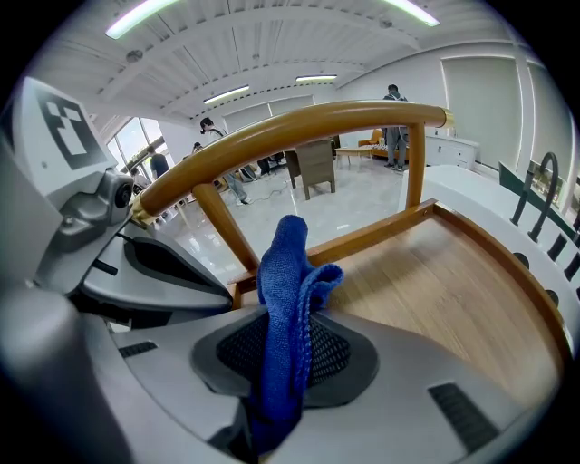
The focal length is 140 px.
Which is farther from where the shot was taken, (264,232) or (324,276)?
(264,232)

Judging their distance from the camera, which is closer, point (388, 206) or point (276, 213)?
point (388, 206)

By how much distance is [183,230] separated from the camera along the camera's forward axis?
8.195ft

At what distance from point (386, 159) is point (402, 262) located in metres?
4.224

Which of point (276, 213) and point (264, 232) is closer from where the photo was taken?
point (264, 232)

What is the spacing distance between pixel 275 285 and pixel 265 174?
4.574m

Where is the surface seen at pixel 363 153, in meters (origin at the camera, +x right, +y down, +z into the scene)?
(1.549, -1.737, 2.268)

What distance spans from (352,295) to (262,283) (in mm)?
76

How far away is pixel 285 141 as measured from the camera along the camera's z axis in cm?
8.7

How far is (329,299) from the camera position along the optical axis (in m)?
0.110

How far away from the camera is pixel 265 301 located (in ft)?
0.315

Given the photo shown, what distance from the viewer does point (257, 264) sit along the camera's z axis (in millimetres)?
150

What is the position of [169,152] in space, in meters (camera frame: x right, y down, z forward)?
(-3.725, -2.810, 3.158)

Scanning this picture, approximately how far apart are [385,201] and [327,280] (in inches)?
71.41

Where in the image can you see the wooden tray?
[453,290]

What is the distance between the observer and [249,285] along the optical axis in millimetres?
144

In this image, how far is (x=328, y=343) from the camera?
0.066 metres

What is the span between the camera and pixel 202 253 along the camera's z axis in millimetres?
1616
